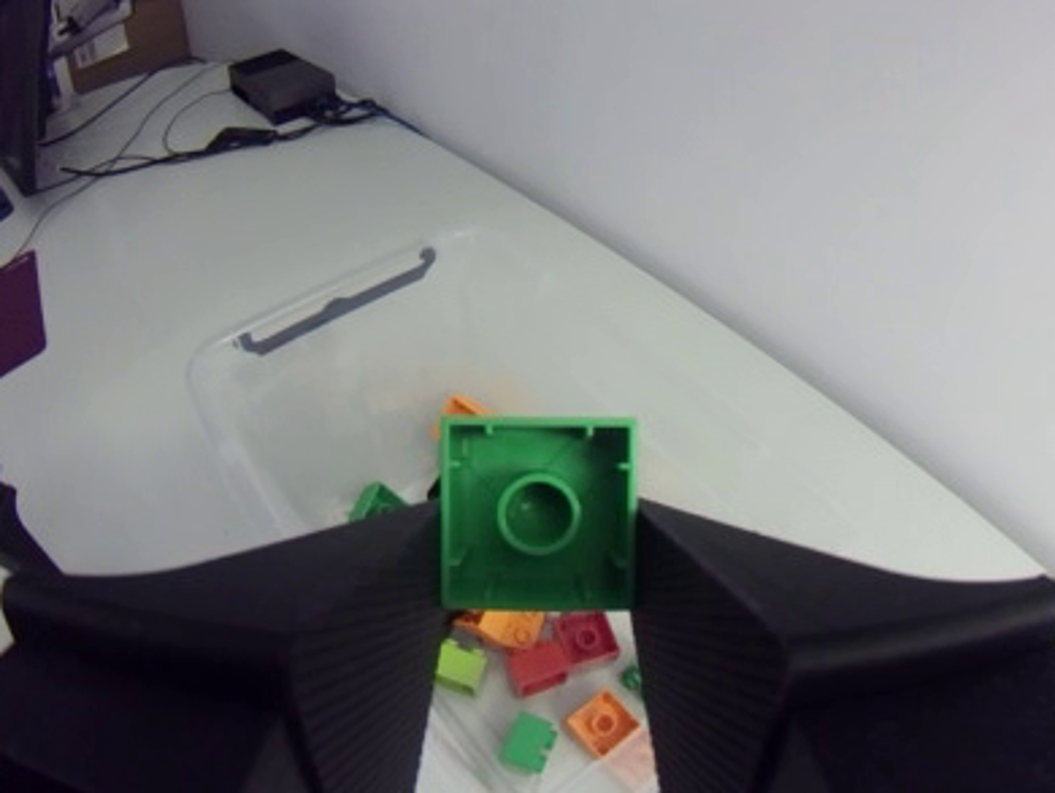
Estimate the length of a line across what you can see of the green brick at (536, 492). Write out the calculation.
Physical size ≈ 3.3 cm
Edge pixels: (536, 418), (536, 610)
Apparent size = 610 − 418 = 192 px
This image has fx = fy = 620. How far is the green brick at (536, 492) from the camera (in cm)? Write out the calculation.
Distance = focal length × physical size ÷ apparent size = 620 × 3.3 ÷ 192 = 10.7 cm
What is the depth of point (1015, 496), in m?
0.41
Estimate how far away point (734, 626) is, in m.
0.05
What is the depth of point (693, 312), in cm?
58.7
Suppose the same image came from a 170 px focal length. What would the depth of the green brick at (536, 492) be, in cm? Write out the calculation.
Distance = focal length × physical size ÷ apparent size = 170 × 3.3 ÷ 192 = 2.9 cm
